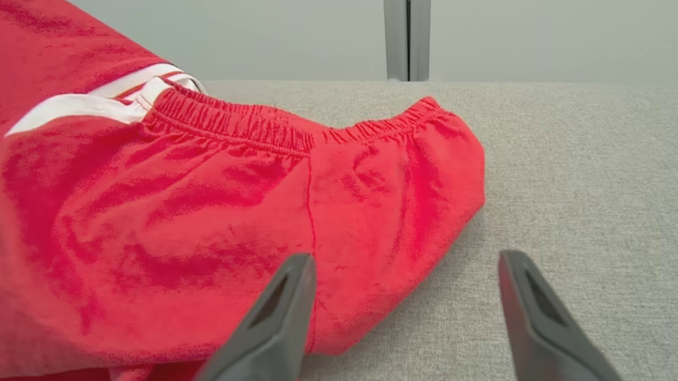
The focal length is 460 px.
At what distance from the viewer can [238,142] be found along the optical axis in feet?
0.791

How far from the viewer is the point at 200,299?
0.179m

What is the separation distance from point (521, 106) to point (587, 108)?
0.181ft

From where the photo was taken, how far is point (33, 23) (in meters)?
0.312

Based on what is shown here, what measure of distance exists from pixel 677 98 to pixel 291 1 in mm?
597

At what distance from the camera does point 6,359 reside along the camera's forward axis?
0.593 ft

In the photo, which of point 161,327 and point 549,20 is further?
point 549,20

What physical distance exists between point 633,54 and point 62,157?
80.0 cm

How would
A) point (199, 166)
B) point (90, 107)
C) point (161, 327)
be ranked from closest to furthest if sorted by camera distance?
point (161, 327), point (199, 166), point (90, 107)

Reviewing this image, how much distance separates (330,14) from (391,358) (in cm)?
70.3

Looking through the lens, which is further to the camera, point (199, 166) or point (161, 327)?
point (199, 166)

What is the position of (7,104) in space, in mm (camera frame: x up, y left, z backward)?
(49, 189, -285)

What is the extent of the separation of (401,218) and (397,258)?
0.022 meters

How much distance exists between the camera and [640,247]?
0.230m

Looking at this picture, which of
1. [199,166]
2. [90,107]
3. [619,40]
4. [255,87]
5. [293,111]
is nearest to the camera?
[199,166]

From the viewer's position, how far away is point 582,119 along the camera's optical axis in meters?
0.355

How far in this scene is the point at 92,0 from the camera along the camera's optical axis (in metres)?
0.857

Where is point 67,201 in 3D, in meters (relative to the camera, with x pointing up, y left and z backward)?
(-0.005, 0.122, -0.221)

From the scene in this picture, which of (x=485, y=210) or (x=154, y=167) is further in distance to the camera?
(x=485, y=210)

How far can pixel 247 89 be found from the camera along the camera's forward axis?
470mm

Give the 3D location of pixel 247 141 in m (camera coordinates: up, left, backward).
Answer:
(0.024, 0.045, -0.240)

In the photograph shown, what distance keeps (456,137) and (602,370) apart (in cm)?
20.1

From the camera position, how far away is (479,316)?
206 millimetres
